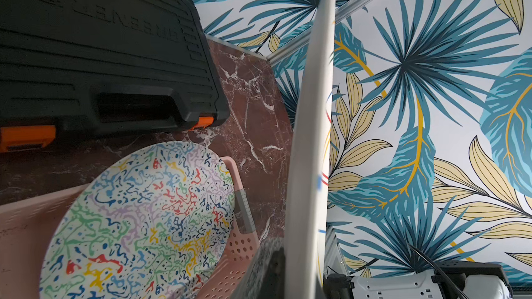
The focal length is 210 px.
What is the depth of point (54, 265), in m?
0.200
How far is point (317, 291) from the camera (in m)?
0.061
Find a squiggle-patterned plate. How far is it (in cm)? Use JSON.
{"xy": [135, 252], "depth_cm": 26.8}
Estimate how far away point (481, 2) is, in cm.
60.5
